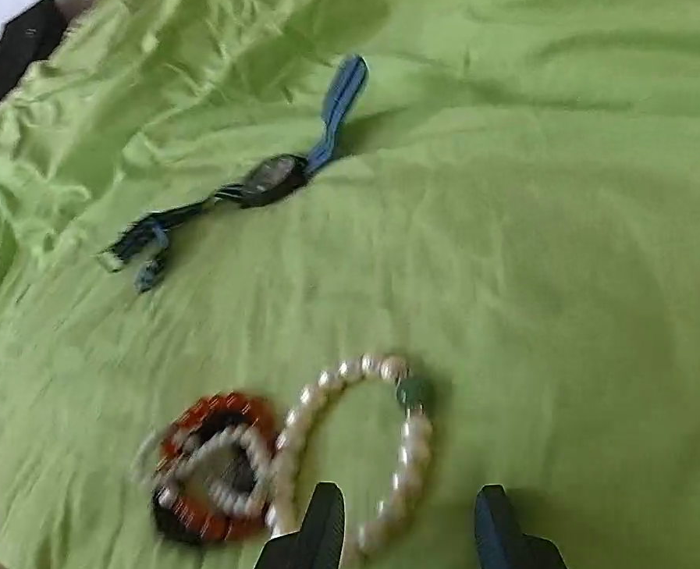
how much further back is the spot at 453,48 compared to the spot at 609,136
Approx. 0.074 m

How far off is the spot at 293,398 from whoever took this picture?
Approx. 0.169 m

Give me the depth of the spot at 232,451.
Approx. 0.163 m

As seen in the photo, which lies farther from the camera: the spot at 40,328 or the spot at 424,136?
The spot at 40,328

